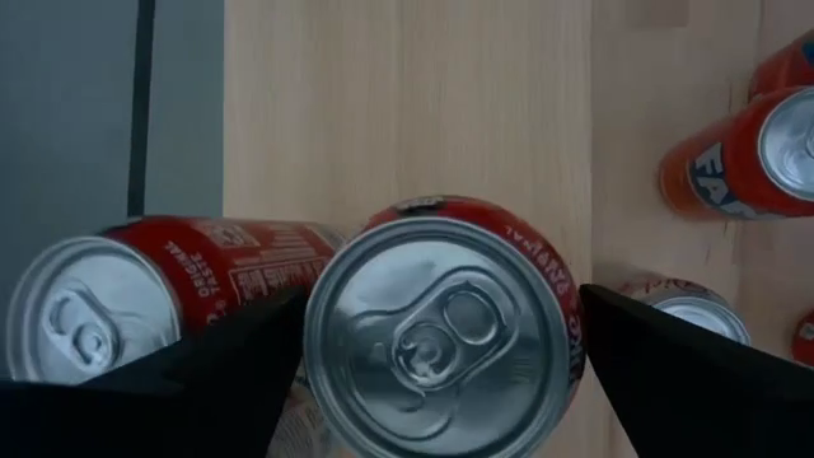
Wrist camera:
I need the distance from the fingertips to the red cola can at (438,333). Measure in mm. Reply in plain English. The gap from the gripper tips to the red cola can at (438,333) is around 30mm.
